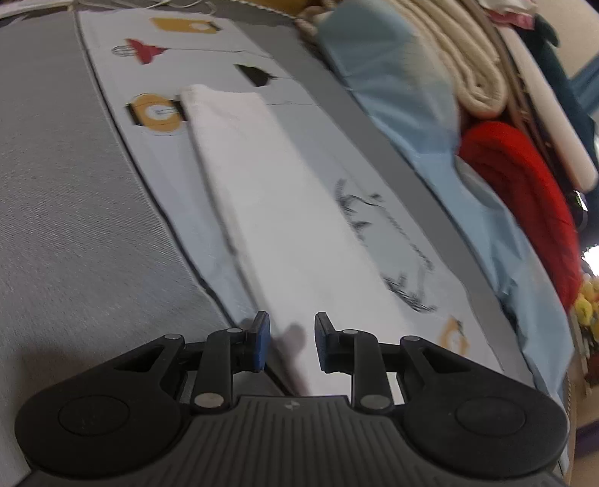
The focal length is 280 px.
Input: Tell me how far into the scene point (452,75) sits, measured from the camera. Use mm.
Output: ~500 mm
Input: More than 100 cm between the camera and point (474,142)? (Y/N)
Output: N
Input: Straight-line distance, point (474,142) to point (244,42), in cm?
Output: ~53.0 cm
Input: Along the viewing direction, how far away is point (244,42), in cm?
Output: ~41.1 cm
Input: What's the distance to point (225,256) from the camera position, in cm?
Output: ~19.7 cm
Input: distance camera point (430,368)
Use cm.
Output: ~7.1 cm
